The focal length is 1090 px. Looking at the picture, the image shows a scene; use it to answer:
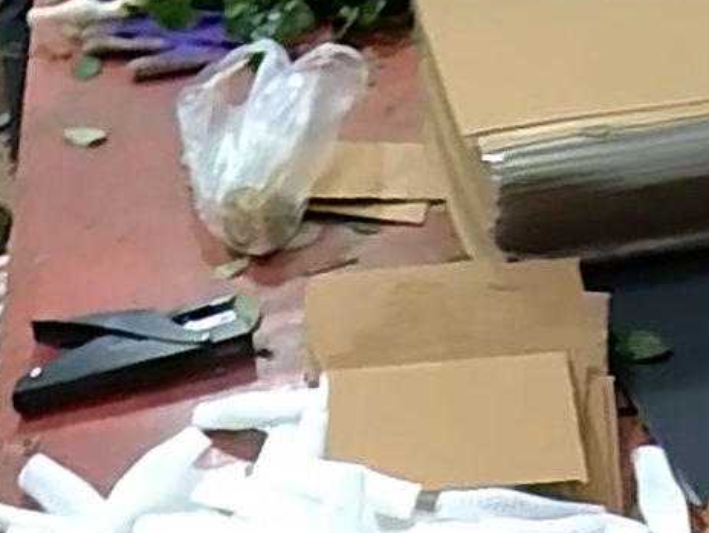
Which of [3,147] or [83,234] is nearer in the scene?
[83,234]

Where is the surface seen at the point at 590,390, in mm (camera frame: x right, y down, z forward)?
(137, 72, 635)

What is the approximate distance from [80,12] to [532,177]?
2.241 ft

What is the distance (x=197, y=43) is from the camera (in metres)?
1.117

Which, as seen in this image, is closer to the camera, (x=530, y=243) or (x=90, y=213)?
(x=530, y=243)

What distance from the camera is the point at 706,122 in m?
0.714

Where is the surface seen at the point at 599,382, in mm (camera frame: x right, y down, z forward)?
(143, 68, 637)

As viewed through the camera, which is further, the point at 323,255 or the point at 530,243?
the point at 323,255

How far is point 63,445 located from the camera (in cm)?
69.6

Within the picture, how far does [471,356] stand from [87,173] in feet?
1.537

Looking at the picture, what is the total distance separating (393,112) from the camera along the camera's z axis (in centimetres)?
101.3

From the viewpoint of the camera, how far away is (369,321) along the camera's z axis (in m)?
0.677

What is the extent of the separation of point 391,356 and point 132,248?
310mm

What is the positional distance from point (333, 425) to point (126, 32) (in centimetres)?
61.6

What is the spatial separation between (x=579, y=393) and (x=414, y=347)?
100 millimetres

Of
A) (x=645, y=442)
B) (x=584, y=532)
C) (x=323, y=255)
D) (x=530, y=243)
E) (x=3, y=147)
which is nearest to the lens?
(x=584, y=532)

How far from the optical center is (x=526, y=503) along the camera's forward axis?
59.0 centimetres

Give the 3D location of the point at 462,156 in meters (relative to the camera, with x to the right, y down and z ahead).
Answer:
(0.071, -0.072, 0.714)

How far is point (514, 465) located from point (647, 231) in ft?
0.645

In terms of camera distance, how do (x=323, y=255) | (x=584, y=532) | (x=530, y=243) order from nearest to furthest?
(x=584, y=532) → (x=530, y=243) → (x=323, y=255)

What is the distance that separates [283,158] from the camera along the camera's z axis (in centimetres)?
87.1

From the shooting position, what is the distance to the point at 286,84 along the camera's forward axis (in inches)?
35.67

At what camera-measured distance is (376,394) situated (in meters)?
0.666
